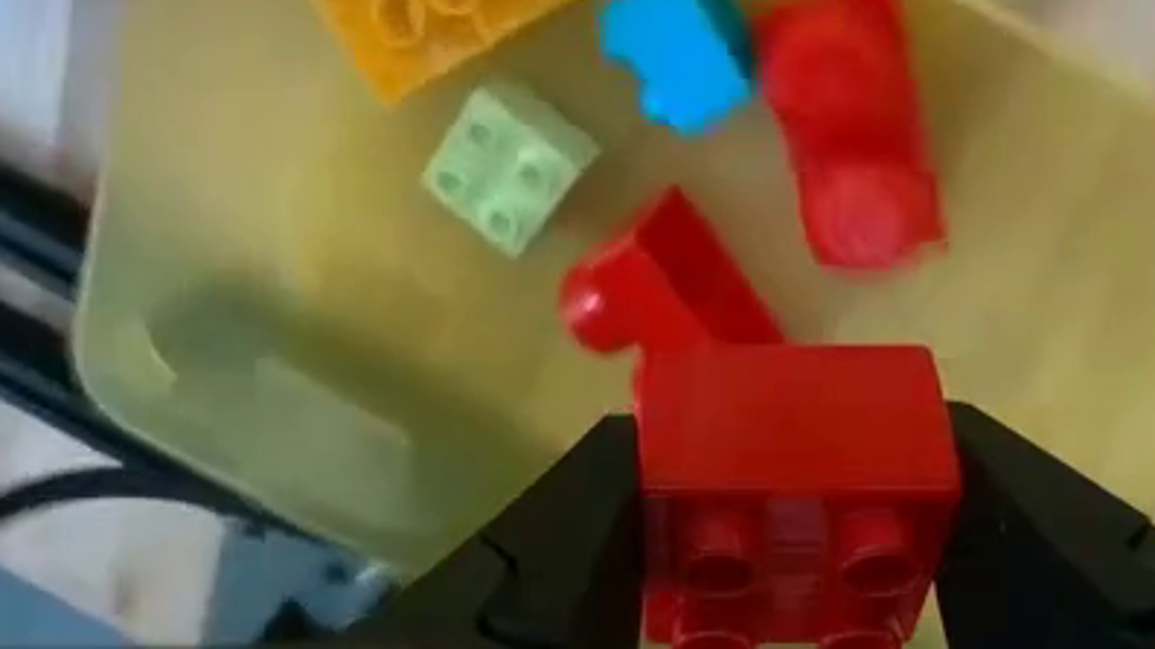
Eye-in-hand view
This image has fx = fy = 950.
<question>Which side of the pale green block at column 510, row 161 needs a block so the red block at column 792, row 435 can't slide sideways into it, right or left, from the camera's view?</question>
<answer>right</answer>
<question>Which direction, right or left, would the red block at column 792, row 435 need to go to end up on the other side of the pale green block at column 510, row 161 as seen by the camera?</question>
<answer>left</answer>
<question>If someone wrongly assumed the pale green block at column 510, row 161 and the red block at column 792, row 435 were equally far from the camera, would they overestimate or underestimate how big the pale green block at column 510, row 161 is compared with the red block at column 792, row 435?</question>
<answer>underestimate</answer>
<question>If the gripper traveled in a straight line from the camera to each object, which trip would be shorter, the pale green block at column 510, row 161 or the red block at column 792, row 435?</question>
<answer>the red block</answer>
